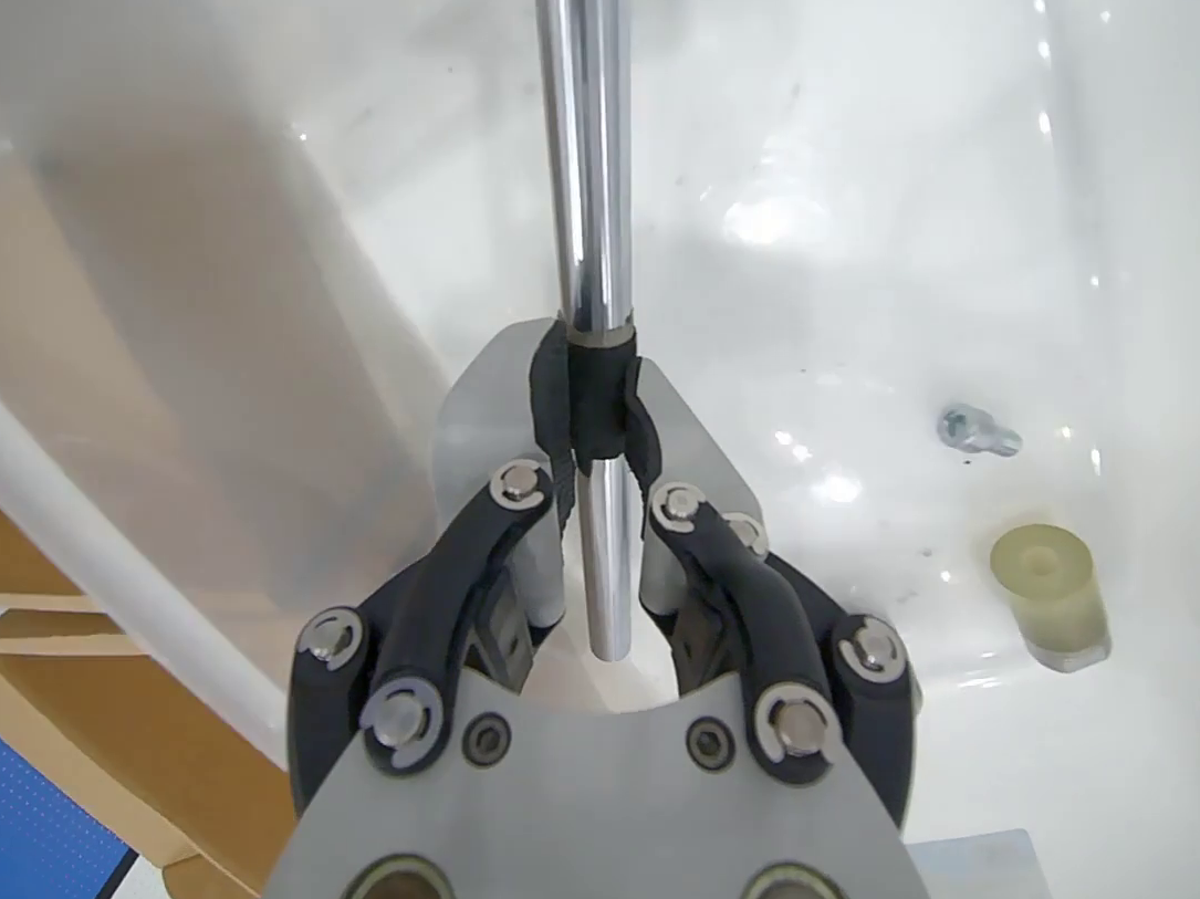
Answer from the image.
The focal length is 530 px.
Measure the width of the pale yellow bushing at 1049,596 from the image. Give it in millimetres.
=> 26 millimetres
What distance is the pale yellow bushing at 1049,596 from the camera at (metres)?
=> 0.15 metres
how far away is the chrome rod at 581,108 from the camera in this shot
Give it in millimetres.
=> 89 millimetres
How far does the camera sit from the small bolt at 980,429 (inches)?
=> 6 inches
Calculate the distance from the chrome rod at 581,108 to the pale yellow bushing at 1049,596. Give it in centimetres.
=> 19 centimetres
